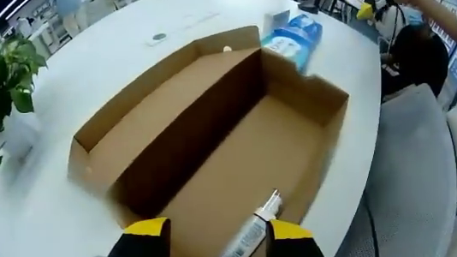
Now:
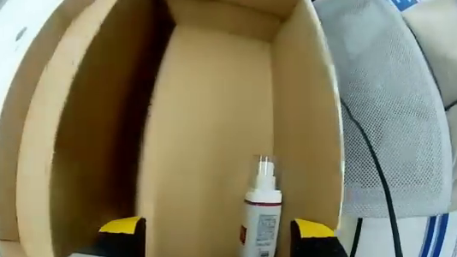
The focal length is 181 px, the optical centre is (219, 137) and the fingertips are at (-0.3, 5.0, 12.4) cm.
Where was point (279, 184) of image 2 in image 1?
[279, 215]
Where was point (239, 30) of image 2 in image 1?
[305, 111]
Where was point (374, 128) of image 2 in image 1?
[386, 230]
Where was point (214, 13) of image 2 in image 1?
[292, 94]
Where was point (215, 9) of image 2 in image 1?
[292, 92]
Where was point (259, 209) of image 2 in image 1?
[256, 219]
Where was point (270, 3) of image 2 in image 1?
[326, 99]
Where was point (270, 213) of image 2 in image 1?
[261, 226]
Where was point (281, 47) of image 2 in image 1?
[326, 133]
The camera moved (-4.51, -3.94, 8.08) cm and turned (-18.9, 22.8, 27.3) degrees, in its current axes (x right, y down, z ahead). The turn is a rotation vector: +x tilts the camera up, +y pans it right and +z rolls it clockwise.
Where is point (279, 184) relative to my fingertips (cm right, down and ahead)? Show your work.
Match in image 1: (279, 215)
Lens distortion: too large to triangulate
Depth ≈ 15.3 cm
Right of the camera ≈ 5.4 cm
Down from the camera ≈ 4.2 cm
From the fingertips = (right, down, depth) - fingertips = (5.4, 4.2, 15.3) - (-0.3, 5.0, 12.4) = (5.7, -0.8, 2.9) cm
Between the fingers? no
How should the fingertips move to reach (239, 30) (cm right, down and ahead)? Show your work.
Match in image 1: (305, 111)
Lens distortion: too large to triangulate
Depth ≈ 18.9 cm
Right of the camera ≈ 2.4 cm
Down from the camera ≈ -12.9 cm
From the fingertips = (right, down, depth) - fingertips = (2.4, -12.9, 18.9) - (-0.3, 5.0, 12.4) = (2.7, -17.9, 6.5) cm
Between the fingers? no
